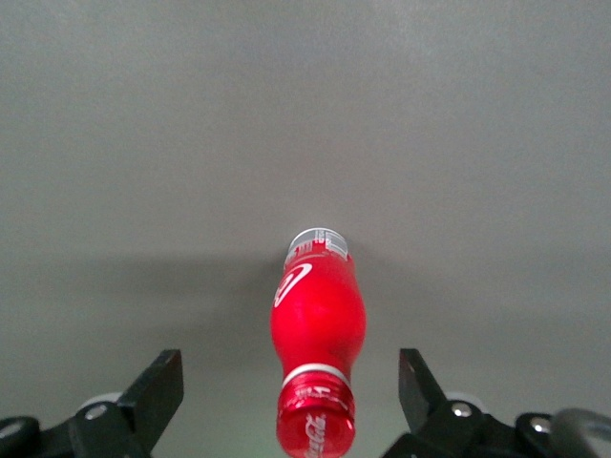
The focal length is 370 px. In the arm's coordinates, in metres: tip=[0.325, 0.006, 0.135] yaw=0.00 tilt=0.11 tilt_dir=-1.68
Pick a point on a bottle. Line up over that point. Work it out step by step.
Bottle: at (317, 345)
Going straight down, the gripper lands at: (288, 346)
Error right in the picture ≈ 0.013 m
Error up in the picture ≈ 0.000 m
Picture right, in the arm's axes = (cos(yaw), sin(yaw)) = (cos(0.00), sin(0.00)) = (1.000, 0.000)
Picture up, in the arm's axes = (-sin(yaw), cos(yaw)) = (0.000, 1.000)
Move = error right × picture right + error up × picture up = 0.013 × (1.000, 0.000) + 0.000 × (0.000, 1.000) = (0.013, 0.000) m
Goal = tip + move = (0.325, 0.006) + (0.013, 0.000) = (0.338, 0.006) m
Length of the move = √(0.013² + 0.000²) = 0.013 m
Lined up before moving (within 0.02 m)? 0.013 < 0.02, so yes
